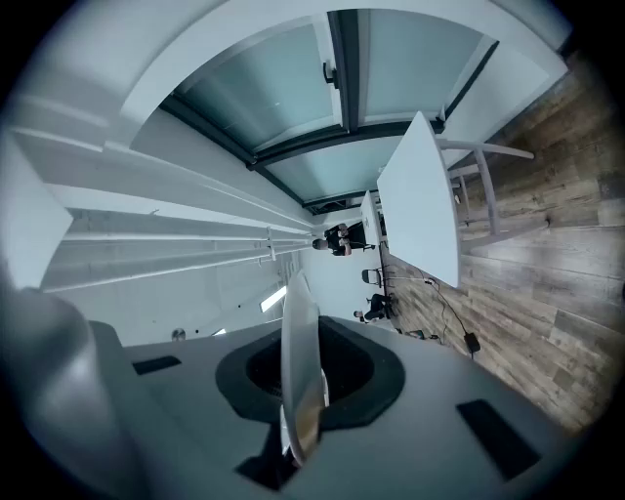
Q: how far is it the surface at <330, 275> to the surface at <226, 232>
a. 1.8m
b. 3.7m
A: b. 3.7m
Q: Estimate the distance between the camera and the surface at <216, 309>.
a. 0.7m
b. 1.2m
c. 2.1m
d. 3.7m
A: c. 2.1m
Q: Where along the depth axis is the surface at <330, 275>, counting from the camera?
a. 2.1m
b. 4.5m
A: b. 4.5m
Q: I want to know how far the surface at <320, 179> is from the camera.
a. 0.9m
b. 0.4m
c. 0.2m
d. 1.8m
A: d. 1.8m
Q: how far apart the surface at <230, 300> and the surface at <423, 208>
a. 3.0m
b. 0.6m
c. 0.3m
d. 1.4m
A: a. 3.0m
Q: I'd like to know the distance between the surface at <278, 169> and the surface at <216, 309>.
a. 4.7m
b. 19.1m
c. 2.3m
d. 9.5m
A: c. 2.3m
